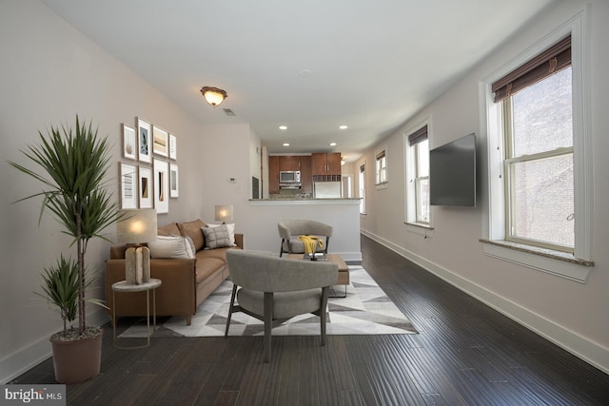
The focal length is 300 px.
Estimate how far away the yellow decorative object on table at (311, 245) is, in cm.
415.4
